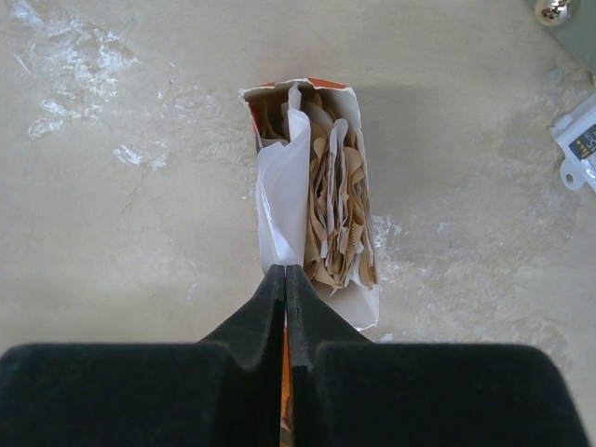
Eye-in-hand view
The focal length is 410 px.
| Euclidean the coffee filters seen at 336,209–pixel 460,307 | 22.9 centimeters |
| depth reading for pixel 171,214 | 35.4 centimeters |
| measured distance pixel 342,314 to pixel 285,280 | 11.9 centimeters |
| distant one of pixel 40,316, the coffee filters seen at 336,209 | pixel 40,316 |
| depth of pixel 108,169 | 34.4 centimeters |
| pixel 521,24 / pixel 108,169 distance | 34.8 centimeters |
